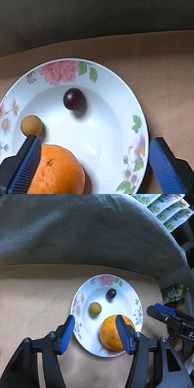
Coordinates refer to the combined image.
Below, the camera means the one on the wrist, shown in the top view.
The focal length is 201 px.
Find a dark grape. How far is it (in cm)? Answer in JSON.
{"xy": [73, 99], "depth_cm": 20.5}
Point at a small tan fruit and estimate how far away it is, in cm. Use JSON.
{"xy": [31, 125], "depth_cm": 21.2}
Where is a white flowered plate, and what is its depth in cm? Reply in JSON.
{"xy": [112, 123], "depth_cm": 19.4}
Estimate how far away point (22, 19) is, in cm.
19.8
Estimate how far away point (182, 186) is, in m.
0.070
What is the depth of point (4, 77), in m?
0.280
